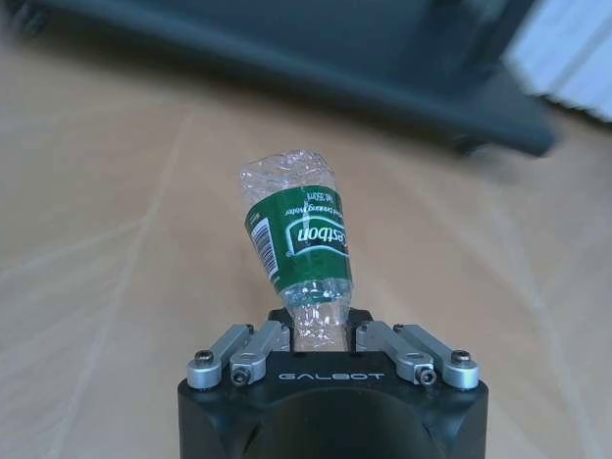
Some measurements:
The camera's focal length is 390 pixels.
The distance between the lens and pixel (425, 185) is 18.7 in.
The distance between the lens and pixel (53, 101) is 14.6 in.
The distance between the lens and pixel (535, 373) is 13.3 in.
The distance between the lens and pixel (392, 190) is 17.6 in.
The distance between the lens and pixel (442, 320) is 13.4 in.
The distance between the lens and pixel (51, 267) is 10.4 in.
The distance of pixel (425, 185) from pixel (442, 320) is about 7.5 in.
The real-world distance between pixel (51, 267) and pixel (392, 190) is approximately 13.5 in.
